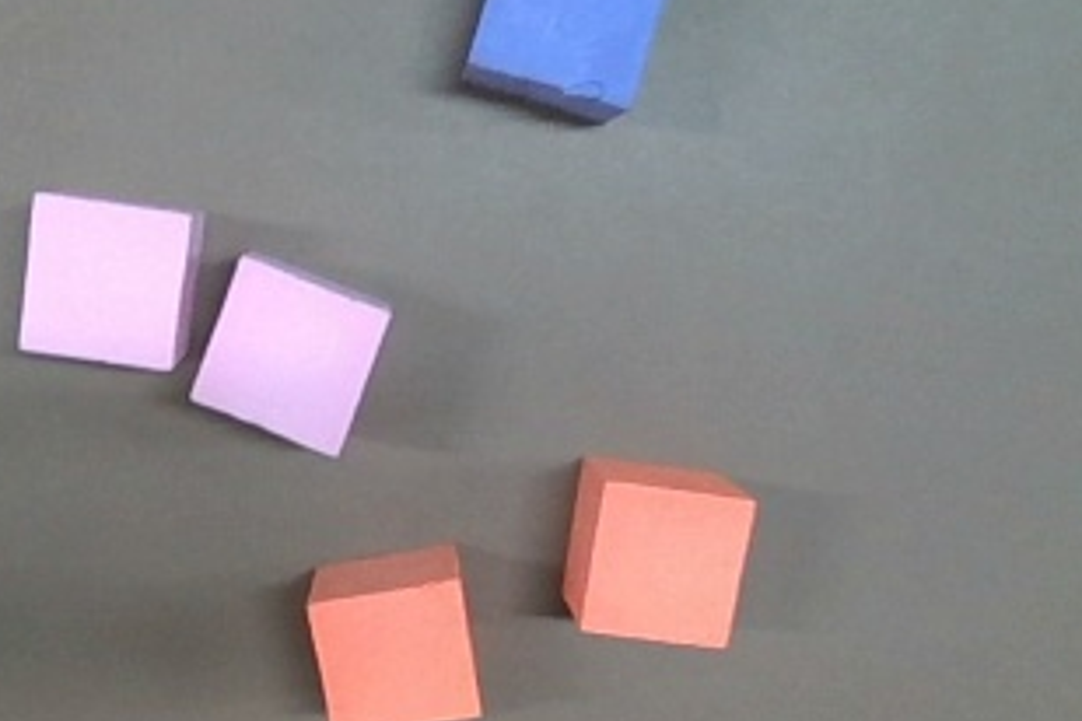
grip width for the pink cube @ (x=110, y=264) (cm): 6.0
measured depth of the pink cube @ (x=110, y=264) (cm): 50.8
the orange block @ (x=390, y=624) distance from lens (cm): 53.9
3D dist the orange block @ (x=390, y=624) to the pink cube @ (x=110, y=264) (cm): 17.6
